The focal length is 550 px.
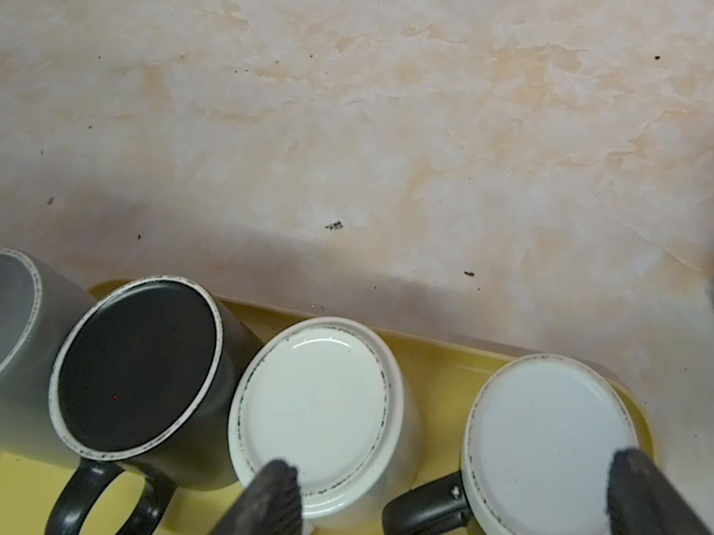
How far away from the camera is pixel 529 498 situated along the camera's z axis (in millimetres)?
213

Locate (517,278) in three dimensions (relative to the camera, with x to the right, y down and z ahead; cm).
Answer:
(10.9, 0.6, 35.9)

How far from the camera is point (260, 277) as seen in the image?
0.405 metres

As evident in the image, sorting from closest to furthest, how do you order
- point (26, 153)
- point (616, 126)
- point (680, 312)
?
1. point (680, 312)
2. point (616, 126)
3. point (26, 153)

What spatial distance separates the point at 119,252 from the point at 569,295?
32.5 centimetres

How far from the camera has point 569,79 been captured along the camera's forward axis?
416mm

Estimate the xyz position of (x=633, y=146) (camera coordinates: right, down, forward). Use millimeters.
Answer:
(210, -85, 378)

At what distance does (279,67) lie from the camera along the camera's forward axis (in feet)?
1.611

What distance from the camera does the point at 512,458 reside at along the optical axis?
0.220m

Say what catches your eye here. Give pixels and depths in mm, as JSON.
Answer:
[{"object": "inverted white-bottomed black mug", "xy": [546, 450], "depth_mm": 218}]

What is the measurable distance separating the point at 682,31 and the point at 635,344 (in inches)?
10.81

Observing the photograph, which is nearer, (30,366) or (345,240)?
(30,366)

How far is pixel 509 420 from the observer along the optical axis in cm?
22.6

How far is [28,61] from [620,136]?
1.805 feet

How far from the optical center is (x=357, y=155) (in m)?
0.431

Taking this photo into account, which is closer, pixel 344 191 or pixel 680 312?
pixel 680 312

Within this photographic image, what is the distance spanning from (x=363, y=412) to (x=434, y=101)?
0.264 metres

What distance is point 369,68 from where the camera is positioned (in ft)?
1.537
